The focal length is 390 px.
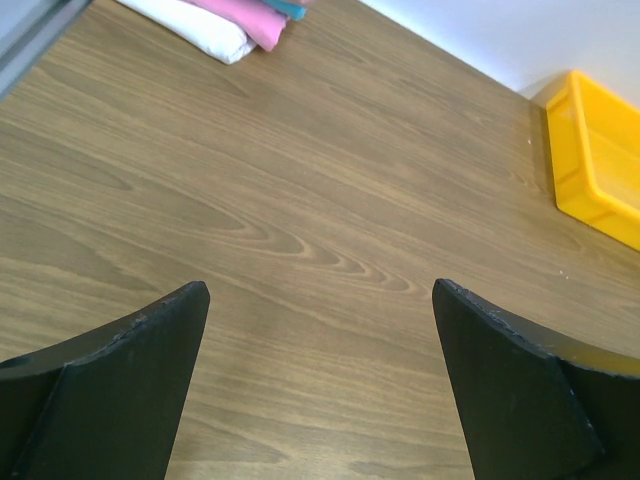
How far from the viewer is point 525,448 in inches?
3.21

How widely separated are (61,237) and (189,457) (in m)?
0.18

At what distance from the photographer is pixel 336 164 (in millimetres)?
409

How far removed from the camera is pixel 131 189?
0.31 meters

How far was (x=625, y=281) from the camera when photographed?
0.53 meters

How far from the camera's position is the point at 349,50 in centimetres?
49.5

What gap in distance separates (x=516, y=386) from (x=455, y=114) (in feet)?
1.66

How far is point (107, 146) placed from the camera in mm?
320

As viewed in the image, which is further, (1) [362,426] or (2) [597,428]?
(1) [362,426]

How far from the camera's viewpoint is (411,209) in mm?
425

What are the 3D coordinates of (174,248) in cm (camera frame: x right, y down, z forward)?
(-11.7, 0.9, 30.8)

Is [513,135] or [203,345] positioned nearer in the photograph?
[203,345]

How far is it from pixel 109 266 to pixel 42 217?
2.32 inches

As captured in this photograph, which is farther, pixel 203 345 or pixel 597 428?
pixel 203 345

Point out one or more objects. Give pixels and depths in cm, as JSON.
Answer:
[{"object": "yellow tray", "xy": [600, 160], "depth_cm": 63.1}]

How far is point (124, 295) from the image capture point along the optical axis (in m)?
0.28

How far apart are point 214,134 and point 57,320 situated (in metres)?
0.20

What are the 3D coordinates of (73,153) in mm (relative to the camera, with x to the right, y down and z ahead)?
(-197, -66, 307)
